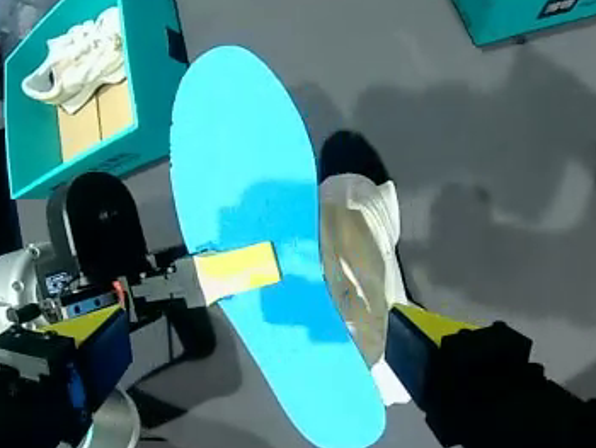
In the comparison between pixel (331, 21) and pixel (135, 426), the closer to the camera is pixel (135, 426).
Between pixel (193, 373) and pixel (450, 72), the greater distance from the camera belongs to pixel (193, 373).
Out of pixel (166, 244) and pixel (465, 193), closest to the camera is pixel (465, 193).
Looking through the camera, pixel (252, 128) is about 188mm away.
